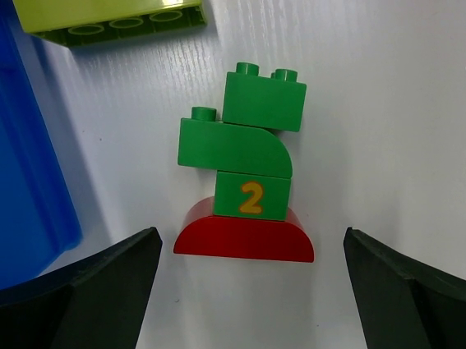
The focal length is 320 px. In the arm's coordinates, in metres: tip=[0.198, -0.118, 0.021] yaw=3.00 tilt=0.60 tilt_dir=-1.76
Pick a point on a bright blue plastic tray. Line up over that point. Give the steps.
Bright blue plastic tray: at (39, 223)
Going straight down, the gripper lands at: (251, 237)
Error right in the image ≈ -0.088 m
Error up in the image ≈ 0.013 m
Image right, in the arm's axes = (cos(yaw), sin(yaw)) = (cos(3.00), sin(3.00)) = (-0.990, 0.141)
Image up, in the arm's axes = (-sin(yaw), cos(yaw)) = (-0.141, -0.990)
Move = error right × image right + error up × image up = -0.088 × (-0.990, 0.141) + 0.013 × (-0.141, -0.990) = (0.085, -0.025) m
Target = tip + move = (0.198, -0.118) + (0.085, -0.025) = (0.283, -0.143) m
Distance to move = √(0.085² + (-0.025)²) = 0.089 m
Lined up before the move (within 0.02 m)? 0.089 ≥ 0.02, so no
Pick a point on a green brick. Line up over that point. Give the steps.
Green brick: at (264, 200)
Going straight down, the gripper lands at: (251, 237)
Error right in the image ≈ 0.006 m
Error up in the image ≈ 0.020 m
Image right, in the arm's axes = (cos(yaw), sin(yaw)) = (cos(3.00), sin(3.00)) = (-0.990, 0.141)
Image up, in the arm's axes = (-sin(yaw), cos(yaw)) = (-0.141, -0.990)
Move = error right × image right + error up × image up = 0.006 × (-0.990, 0.141) + 0.020 × (-0.141, -0.990) = (-0.009, -0.019) m
Target = tip + move = (0.198, -0.118) + (-0.009, -0.019) = (0.189, -0.137) m
Distance to move = √((-0.009)² + (-0.019)²) = 0.021 m
Lined up before the move (within 0.02 m)? 0.021 ≥ 0.02, so no
